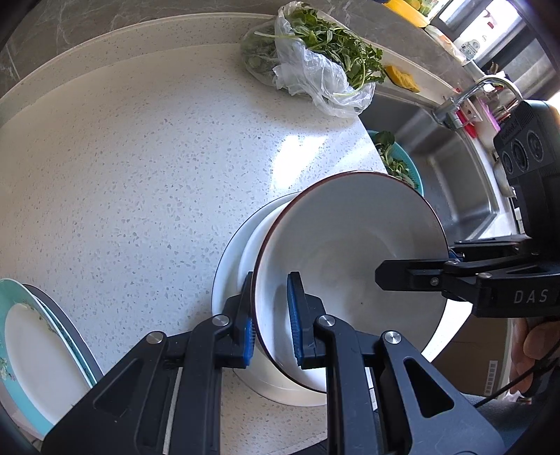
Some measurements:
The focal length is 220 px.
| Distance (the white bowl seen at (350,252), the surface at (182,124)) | 8.0 in |
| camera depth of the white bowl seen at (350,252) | 5.8 in |
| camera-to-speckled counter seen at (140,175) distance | 6.7 in |
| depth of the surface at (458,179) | 30.9 in |
